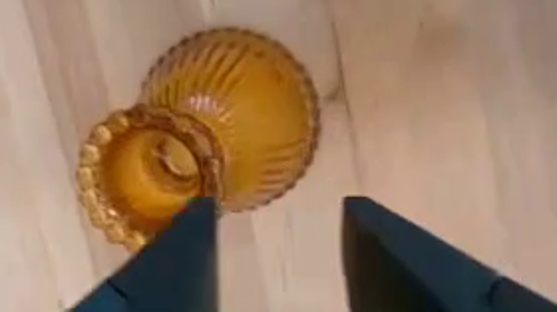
Report the depth value at the spot at pixel x=388, y=169. Roughly is fine.

Approx. 24 cm

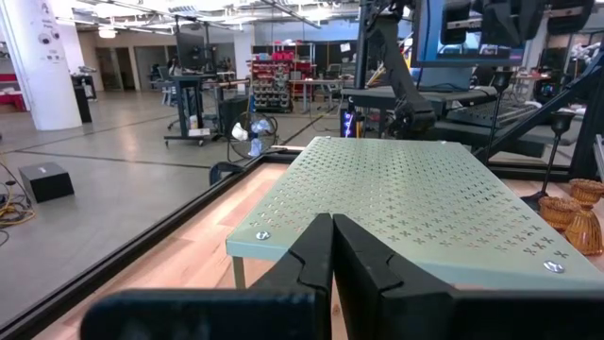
Report the depth value at the spot at pixel x=179, y=223. Roughly is fine.

Approx. 43 cm

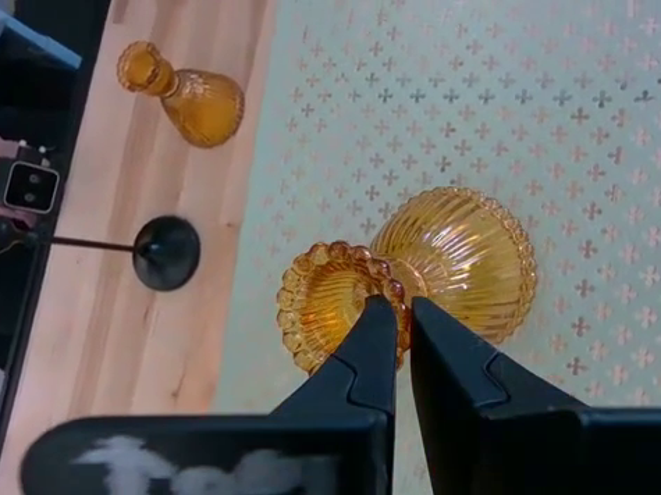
Report the depth value at the spot at pixel x=372, y=277. Roughly is fine.

Approx. 11 cm

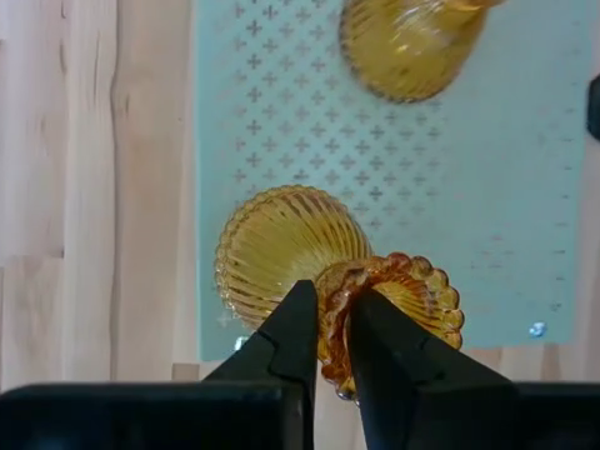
Report the depth value at the spot at pixel x=83, y=305. Roughly is fine.

Approx. 33 cm

